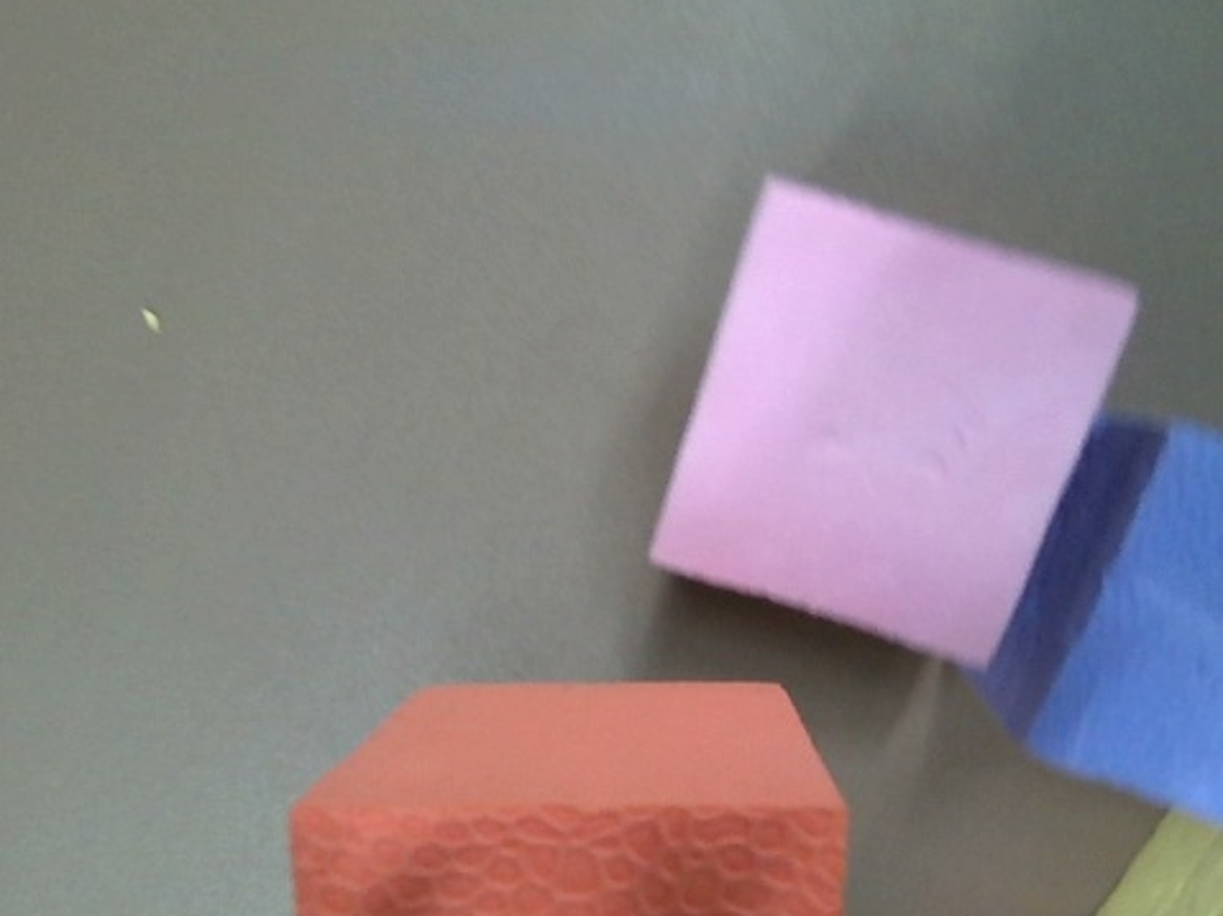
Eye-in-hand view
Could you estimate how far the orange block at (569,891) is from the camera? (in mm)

103 mm.

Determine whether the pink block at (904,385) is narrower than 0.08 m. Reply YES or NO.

YES.

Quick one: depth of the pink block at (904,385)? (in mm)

151 mm.

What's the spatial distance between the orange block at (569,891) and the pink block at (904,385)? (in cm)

9.1 cm.

